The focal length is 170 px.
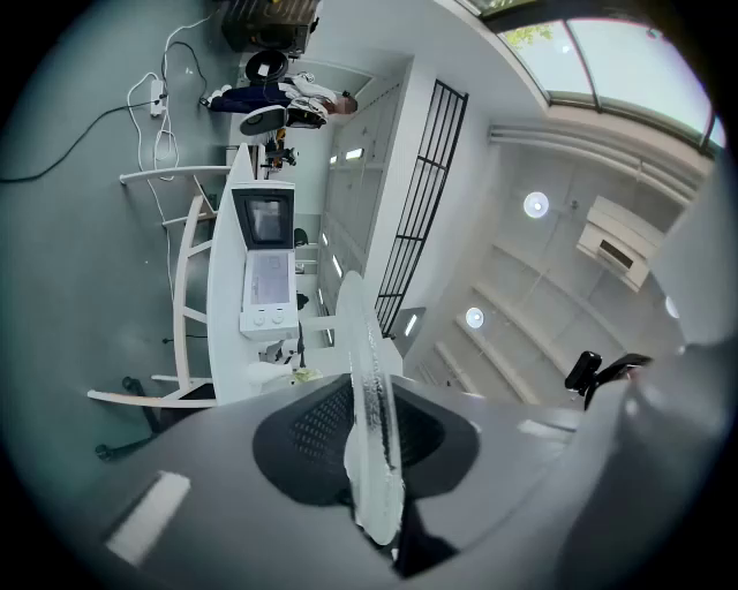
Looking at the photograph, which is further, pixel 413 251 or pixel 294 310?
pixel 413 251

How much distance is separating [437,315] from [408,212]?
3381 millimetres

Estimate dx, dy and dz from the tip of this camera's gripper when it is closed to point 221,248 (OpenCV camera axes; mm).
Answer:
(-489, -207, 372)

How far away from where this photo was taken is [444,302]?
199.82 inches

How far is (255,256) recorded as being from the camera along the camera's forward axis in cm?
78.8

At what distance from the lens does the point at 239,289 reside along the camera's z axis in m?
0.679

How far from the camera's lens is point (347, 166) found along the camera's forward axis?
4.174 meters

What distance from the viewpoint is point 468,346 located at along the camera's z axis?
15.413 feet

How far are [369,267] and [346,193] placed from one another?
95.71 inches

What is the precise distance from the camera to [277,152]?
365.6cm

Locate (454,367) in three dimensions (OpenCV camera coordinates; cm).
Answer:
(266.4, 217.8, 461.1)

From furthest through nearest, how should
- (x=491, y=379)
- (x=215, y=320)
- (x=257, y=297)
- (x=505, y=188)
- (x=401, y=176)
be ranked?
1. (x=491, y=379)
2. (x=505, y=188)
3. (x=401, y=176)
4. (x=257, y=297)
5. (x=215, y=320)

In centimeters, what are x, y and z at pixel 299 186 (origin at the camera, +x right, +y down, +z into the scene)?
(-221.7, -365.1, 516.0)

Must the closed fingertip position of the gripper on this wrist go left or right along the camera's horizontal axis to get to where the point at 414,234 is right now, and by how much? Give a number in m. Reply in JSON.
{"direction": "right", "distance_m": 1.063}

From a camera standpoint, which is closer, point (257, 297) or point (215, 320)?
point (215, 320)

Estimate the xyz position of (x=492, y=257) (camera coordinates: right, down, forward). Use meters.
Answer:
(3.667, -1.038, 4.295)

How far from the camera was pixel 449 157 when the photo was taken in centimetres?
271.4

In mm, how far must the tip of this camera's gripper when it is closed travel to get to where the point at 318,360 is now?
4054

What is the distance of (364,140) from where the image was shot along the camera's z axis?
10.647ft

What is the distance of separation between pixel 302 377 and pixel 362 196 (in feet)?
12.847

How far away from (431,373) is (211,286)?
20.105ft

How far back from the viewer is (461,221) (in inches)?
144.98

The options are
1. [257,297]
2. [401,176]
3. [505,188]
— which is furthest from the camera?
[505,188]

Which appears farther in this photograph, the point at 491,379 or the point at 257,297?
the point at 491,379

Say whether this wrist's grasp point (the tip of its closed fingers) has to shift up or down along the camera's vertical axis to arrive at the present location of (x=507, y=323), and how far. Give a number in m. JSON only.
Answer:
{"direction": "down", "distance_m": 0.735}

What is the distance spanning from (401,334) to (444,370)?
1.768 metres

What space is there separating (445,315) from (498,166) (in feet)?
14.660
